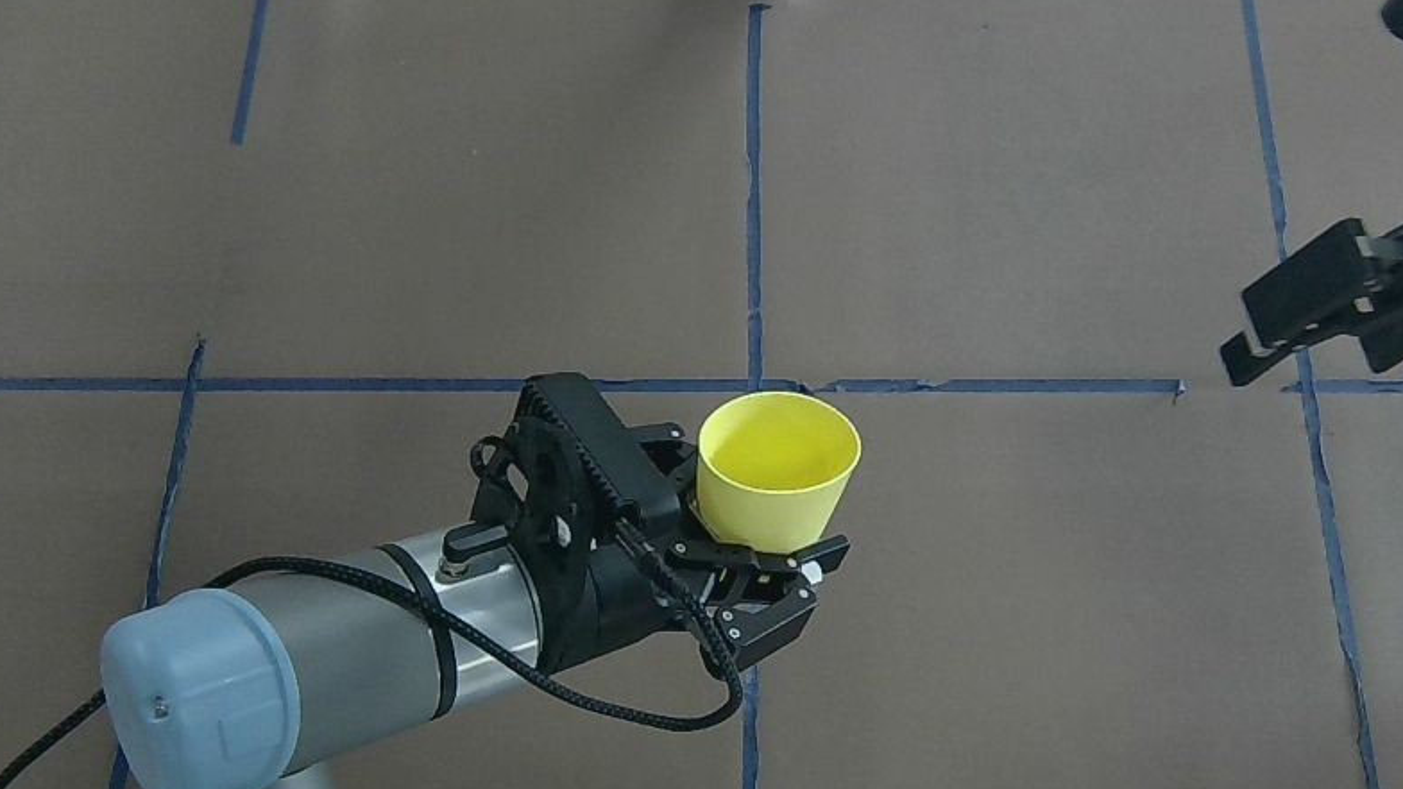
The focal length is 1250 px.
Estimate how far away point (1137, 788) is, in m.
0.797
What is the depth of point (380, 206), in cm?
94.5
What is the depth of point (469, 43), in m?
1.004
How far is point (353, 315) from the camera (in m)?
0.915
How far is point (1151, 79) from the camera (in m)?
0.993
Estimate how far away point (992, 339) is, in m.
0.914
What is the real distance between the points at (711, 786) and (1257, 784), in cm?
34.7
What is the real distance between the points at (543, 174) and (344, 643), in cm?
59.0
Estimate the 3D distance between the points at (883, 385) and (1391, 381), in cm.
36.5
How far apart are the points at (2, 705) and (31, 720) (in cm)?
2.6
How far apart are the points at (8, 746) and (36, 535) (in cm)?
14.6
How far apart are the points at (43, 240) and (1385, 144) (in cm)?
102.7
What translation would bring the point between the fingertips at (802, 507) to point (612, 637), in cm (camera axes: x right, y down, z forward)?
-8.5, 6.0, -10.2
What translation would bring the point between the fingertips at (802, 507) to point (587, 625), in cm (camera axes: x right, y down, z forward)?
-9.4, 5.3, -11.9
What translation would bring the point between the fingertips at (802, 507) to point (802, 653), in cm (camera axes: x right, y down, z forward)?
0.3, 9.3, 17.4
